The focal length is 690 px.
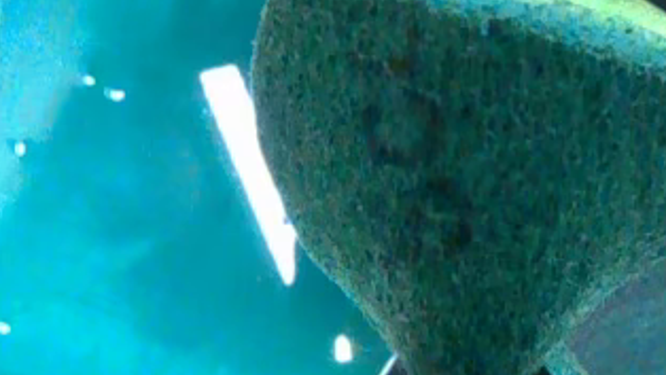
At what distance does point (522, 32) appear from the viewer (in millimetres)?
69

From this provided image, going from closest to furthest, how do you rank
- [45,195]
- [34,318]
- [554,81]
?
[554,81], [45,195], [34,318]

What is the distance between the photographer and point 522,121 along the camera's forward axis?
71mm

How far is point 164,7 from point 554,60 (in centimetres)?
15.7

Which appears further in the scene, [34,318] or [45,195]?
[34,318]

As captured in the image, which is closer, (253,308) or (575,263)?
(575,263)

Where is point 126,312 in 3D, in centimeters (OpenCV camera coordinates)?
(-7.0, 4.3, 26.0)

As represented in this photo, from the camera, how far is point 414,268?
0.254ft

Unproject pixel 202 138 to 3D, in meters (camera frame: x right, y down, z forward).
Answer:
(-0.039, -0.016, 0.225)

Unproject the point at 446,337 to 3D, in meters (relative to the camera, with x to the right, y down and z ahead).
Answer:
(0.013, 0.017, 0.077)

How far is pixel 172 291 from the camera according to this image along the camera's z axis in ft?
0.837

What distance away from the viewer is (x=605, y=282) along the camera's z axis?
0.077m

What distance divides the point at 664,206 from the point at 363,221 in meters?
0.035

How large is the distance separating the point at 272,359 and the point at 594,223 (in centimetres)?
20.9

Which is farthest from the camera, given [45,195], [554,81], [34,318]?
[34,318]

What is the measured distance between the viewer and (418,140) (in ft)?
0.244

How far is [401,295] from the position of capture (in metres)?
0.079

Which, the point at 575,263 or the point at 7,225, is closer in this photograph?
the point at 575,263

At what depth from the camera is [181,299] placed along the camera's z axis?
0.257m

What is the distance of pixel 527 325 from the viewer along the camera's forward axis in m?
0.076

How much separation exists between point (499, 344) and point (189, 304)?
0.637 ft
